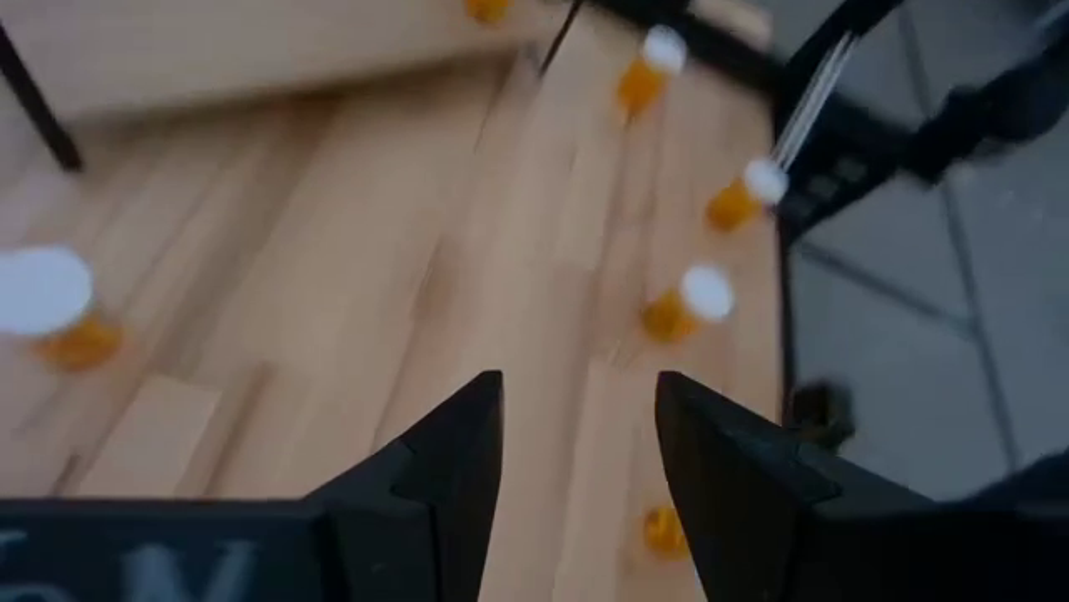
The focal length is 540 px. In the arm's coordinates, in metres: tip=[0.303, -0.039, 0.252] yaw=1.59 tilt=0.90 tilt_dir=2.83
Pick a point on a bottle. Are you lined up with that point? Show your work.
Bottle: pixel (54, 318)
Going straight down, the gripper lands at: (394, 530)
Error right in the image ≈ -0.177 m
Error up in the image ≈ 0.078 m
Image right, in the arm's axes = (cos(yaw), sin(yaw)) = (cos(1.59), sin(1.59)) = (-0.019, 1.000)
Image up, in the arm's axes = (-sin(yaw), cos(yaw)) = (-1.000, -0.019)
Move = error right × image right + error up × image up = -0.177 × (-0.019, 1.000) + 0.078 × (-1.000, -0.019) = (-0.075, -0.178) m
Goal = tip + move = (0.303, -0.039) + (-0.075, -0.178) = (0.228, -0.217) m
Distance to move = √((-0.075)² + (-0.178)²) = 0.193 m
Lined up (within 0.02 m)? 0.193 ≥ 0.02, so no
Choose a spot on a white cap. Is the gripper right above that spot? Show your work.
White cap: pixel (45, 276)
Going straight down, the gripper lands at: (394, 530)
Error right in the image ≈ -0.186 m
Error up in the image ≈ 0.099 m
Image right, in the arm's axes = (cos(yaw), sin(yaw)) = (cos(1.59), sin(1.59)) = (-0.019, 1.000)
Image up, in the arm's axes = (-sin(yaw), cos(yaw)) = (-1.000, -0.019)
Move = error right × image right + error up × image up = -0.186 × (-0.019, 1.000) + 0.099 × (-1.000, -0.019) = (-0.095, -0.188) m
Goal = tip + move = (0.303, -0.039) + (-0.095, -0.188) = (0.208, -0.227) m
Distance to move = √((-0.095)² + (-0.188)²) = 0.211 m
Lined up (within 0.02 m)? 0.211 ≥ 0.02, so no
